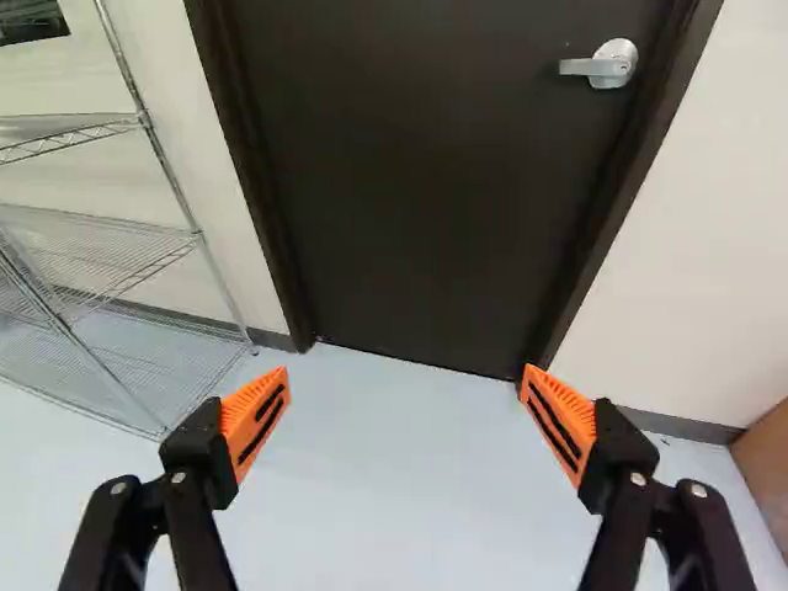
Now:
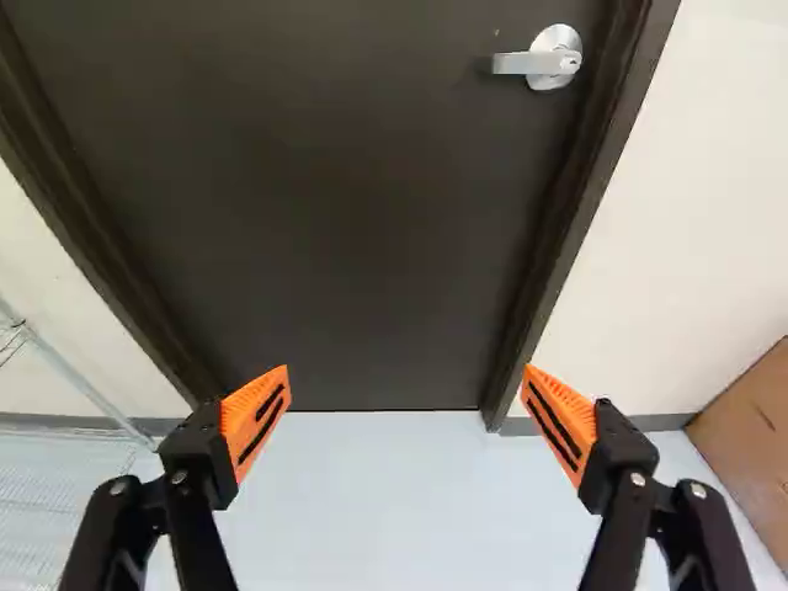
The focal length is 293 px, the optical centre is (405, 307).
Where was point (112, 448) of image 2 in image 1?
[226, 346]
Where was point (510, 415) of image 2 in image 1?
hidden
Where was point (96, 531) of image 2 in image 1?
on the gripper
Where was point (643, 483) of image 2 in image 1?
on the gripper
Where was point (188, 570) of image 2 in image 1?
on the gripper
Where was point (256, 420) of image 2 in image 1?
on the gripper
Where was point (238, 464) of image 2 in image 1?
on the gripper
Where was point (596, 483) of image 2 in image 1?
on the gripper
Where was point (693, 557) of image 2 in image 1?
on the gripper
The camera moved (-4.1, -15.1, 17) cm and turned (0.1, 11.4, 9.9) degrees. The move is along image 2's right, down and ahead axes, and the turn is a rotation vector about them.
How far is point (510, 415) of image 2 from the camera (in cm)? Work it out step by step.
Match in image 1: hidden, so can't triangulate
Estimated depth ~ 96.9 cm
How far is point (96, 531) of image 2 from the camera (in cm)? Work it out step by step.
Match in image 1: it moves with the camera, so can't triangulate
Estimated depth ~ 8.4 cm
